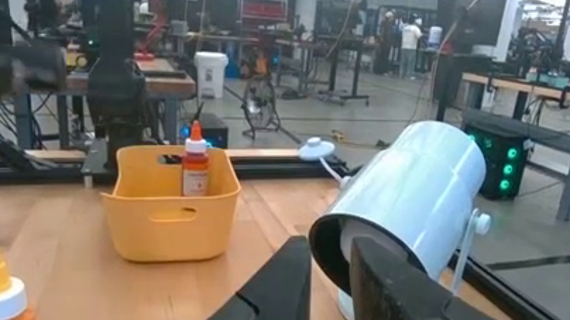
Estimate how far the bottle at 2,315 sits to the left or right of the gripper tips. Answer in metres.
left 0.167 m

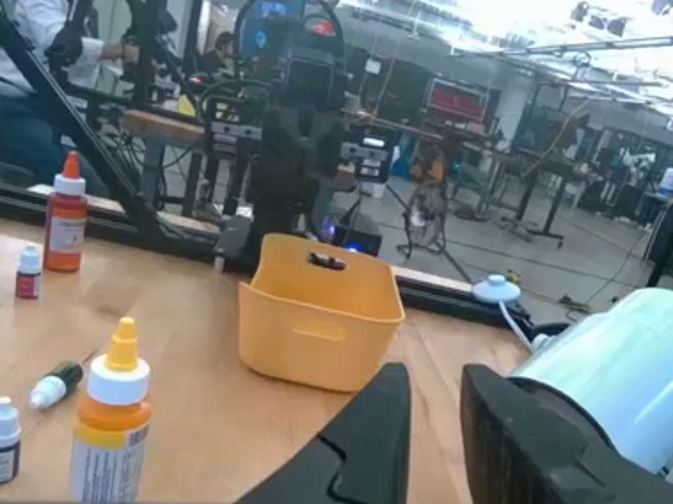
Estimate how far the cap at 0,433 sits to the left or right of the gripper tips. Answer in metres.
left 0.201 m

